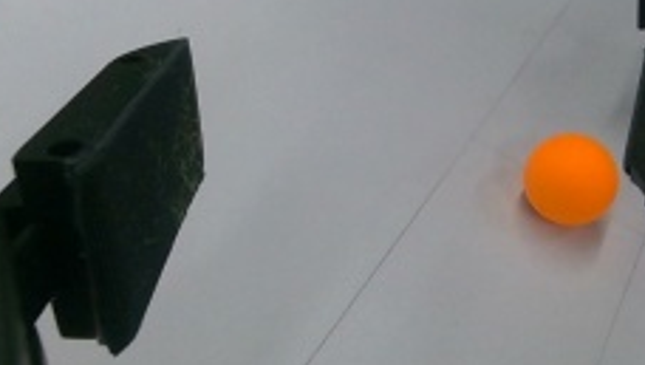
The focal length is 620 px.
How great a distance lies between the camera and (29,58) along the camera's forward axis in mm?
304

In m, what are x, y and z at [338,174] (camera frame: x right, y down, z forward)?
(0.008, -0.004, 0.280)

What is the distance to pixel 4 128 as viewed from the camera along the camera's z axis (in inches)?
10.93

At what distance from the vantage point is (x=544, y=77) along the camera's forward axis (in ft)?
1.093

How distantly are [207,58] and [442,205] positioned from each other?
0.141 meters

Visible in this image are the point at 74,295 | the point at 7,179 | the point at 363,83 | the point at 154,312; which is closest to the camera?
the point at 74,295

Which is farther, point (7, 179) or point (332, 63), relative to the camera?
point (332, 63)

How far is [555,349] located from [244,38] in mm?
215

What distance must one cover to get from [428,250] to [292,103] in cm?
10.0

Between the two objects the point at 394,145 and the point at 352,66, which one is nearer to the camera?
the point at 394,145

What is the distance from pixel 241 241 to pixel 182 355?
49mm

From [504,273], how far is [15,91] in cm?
23.4

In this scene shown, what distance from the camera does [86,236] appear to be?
7.8 cm

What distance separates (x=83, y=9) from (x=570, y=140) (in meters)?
0.254

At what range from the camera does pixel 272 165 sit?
11.01 inches

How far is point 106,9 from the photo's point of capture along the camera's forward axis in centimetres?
33.0

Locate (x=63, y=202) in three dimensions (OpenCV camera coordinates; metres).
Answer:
(-0.031, 0.002, 0.076)

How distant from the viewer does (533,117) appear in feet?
1.030

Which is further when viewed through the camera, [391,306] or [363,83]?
[363,83]

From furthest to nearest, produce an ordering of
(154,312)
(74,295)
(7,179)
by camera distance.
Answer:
(7,179)
(154,312)
(74,295)

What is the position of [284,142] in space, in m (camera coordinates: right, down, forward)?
(-0.017, -0.019, 0.288)

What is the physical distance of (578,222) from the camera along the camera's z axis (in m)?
0.258

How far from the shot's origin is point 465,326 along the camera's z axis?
0.241 m
